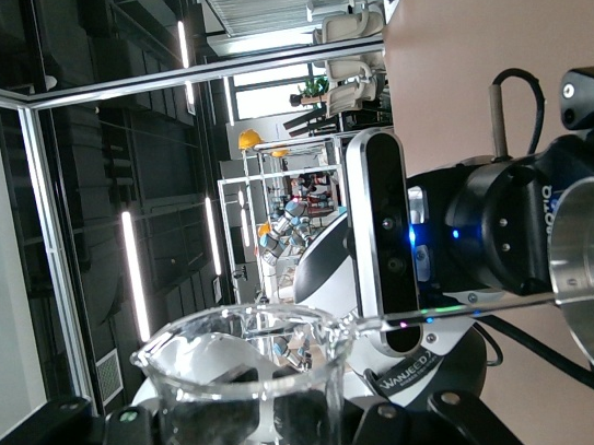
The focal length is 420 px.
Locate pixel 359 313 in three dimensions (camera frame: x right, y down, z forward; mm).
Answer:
(35, 51, 237)

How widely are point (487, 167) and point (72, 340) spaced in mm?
1506

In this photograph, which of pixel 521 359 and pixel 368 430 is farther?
pixel 521 359

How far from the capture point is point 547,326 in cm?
51.4

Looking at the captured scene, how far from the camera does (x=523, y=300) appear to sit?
20.9 centimetres

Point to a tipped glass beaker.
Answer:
(245, 372)

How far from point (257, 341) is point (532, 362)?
56.1cm

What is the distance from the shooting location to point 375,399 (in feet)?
0.431

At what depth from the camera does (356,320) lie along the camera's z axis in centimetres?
22.8

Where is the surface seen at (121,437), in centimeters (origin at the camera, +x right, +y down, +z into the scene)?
(-4.2, 5.1, 10.1)

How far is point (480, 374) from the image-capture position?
1.057 feet

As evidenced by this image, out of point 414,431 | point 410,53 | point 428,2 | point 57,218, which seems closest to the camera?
point 414,431

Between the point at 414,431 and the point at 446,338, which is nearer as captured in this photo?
the point at 414,431

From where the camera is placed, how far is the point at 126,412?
110 mm

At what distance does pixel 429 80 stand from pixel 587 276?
78.5 cm

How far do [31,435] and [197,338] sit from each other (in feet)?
0.171

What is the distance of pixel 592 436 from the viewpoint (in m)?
0.457

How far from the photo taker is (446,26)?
2.346 ft
